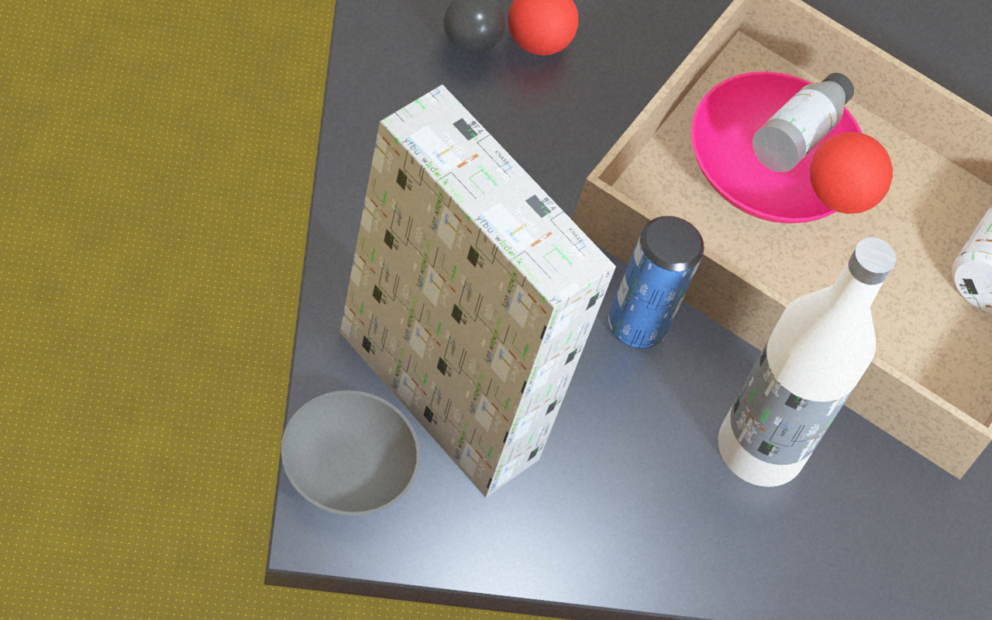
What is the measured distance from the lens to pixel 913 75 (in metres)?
1.85

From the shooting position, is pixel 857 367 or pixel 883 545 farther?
pixel 883 545

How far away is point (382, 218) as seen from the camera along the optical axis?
152.4 cm

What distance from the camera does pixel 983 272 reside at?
5.812 ft

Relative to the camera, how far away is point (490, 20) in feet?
6.01

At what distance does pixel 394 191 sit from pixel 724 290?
36.9cm

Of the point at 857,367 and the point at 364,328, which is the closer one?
the point at 857,367

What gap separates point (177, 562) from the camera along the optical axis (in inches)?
101.30

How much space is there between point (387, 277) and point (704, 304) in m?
0.33

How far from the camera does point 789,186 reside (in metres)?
1.85

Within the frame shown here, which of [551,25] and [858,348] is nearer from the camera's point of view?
[858,348]

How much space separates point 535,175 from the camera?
1.82m

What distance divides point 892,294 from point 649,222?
0.933 ft

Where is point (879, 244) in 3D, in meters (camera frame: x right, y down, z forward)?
(0.275, -0.047, 1.461)

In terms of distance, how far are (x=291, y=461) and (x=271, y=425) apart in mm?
1089

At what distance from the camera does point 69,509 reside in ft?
8.48

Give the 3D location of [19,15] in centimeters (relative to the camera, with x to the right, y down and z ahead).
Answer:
(-69.6, -43.1, 297.0)
